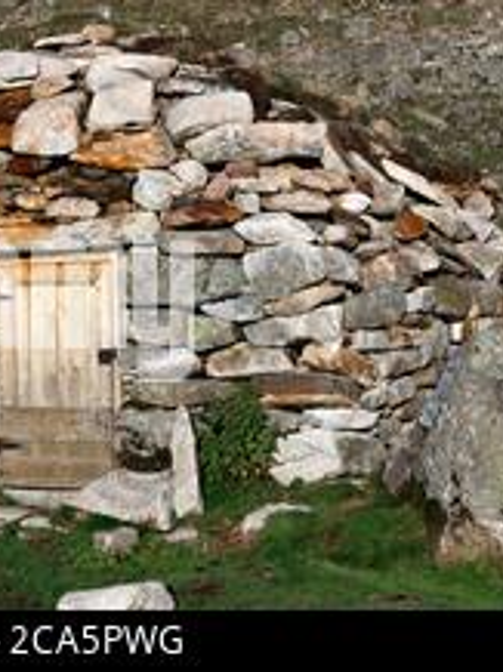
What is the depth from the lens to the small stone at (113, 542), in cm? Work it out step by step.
Edges: (93, 546), (140, 536)
True size across the view ≈ 35.4 cm
Size in the image = √((140 - 93)² + (546 - 536)²) = 48 px
Focal length ≈ 1890 px
Depth = focal length · true size / size in the image = 1890 · 35.4 / 48 = 1393.9 cm
